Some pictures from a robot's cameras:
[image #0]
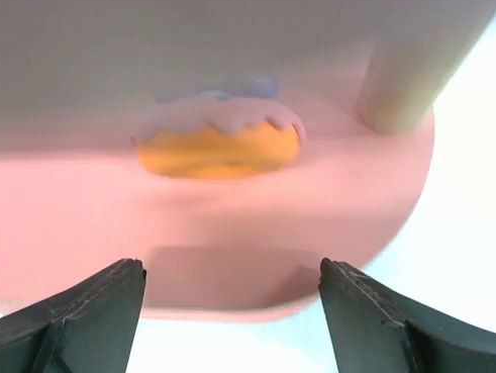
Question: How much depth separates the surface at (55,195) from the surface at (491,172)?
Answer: I'd say 19.9 cm.

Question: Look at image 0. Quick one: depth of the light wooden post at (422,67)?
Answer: It's about 13.7 cm away.

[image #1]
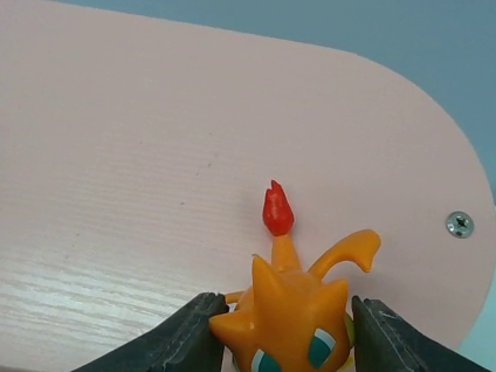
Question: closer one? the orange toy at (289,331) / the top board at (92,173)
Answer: The closer one is the orange toy.

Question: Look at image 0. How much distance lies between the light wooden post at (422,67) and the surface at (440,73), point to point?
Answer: Just about 0.7 cm.

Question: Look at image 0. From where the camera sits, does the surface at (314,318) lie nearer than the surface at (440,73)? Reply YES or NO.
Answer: NO

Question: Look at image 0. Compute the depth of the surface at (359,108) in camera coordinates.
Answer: The depth is 17.4 cm.

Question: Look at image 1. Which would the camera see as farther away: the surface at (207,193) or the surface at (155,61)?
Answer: the surface at (155,61)

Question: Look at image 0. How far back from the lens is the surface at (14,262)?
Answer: 15.9 cm from the camera.

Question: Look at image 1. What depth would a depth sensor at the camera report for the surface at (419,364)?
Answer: 8.0 cm, roughly.

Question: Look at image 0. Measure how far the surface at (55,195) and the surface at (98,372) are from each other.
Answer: About 9.5 cm, straight-line.

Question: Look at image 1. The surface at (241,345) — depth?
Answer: The camera is 12.3 cm from the surface at (241,345).

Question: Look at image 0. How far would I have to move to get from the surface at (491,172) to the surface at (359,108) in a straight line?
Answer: 26.1 cm

